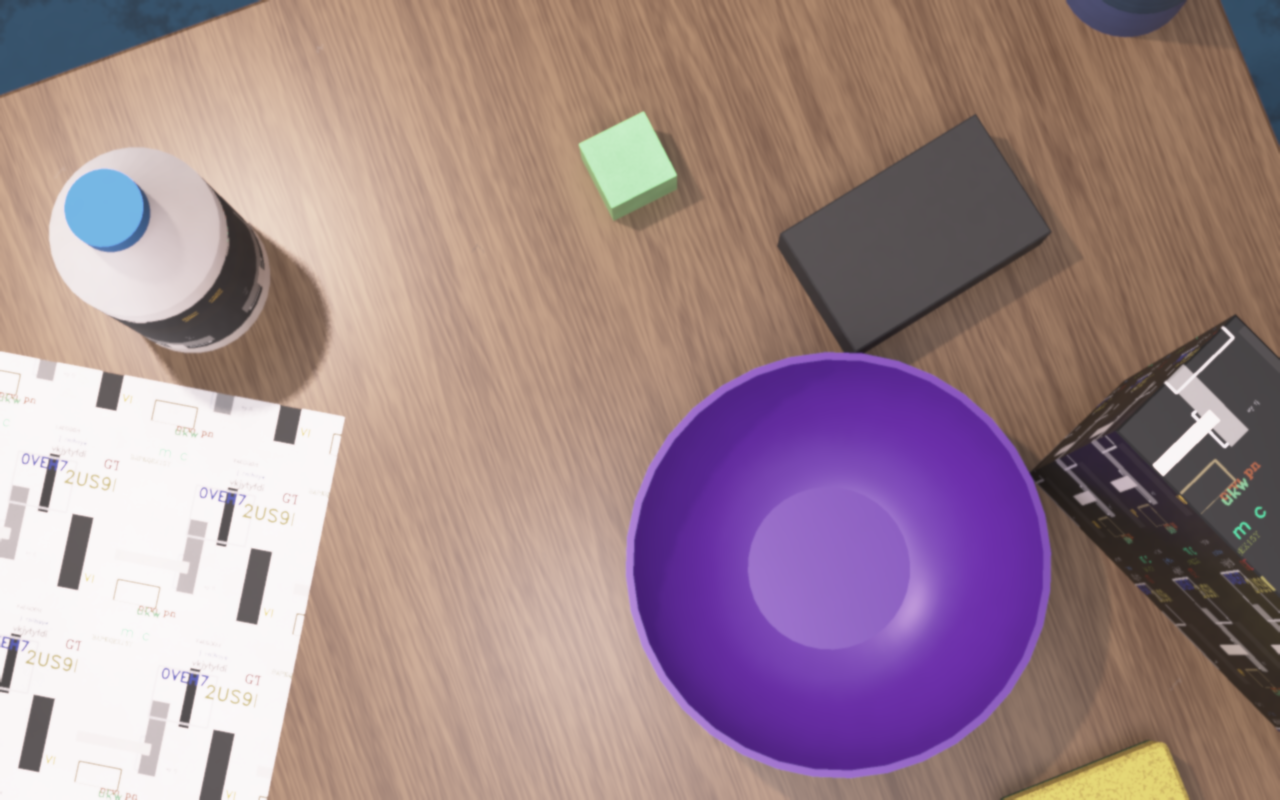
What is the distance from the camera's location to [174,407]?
1.07m

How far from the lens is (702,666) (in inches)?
40.50

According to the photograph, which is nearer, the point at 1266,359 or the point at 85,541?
the point at 1266,359

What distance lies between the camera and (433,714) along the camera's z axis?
1.06m

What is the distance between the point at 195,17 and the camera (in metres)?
1.85

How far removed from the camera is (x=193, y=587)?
106.3cm

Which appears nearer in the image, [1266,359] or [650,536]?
[1266,359]

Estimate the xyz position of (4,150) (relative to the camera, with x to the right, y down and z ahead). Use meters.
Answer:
(-0.287, -0.113, 1.085)

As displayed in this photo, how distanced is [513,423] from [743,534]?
0.373ft

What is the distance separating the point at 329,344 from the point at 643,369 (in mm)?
141

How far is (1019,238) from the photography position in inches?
40.84

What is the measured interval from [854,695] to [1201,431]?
0.819ft

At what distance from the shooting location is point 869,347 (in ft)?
3.45

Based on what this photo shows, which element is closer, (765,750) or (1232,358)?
(1232,358)

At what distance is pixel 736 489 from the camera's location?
105.4 centimetres

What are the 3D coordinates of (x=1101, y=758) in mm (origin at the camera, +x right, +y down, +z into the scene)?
(201, 156, 1047)

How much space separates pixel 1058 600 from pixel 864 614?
86 mm
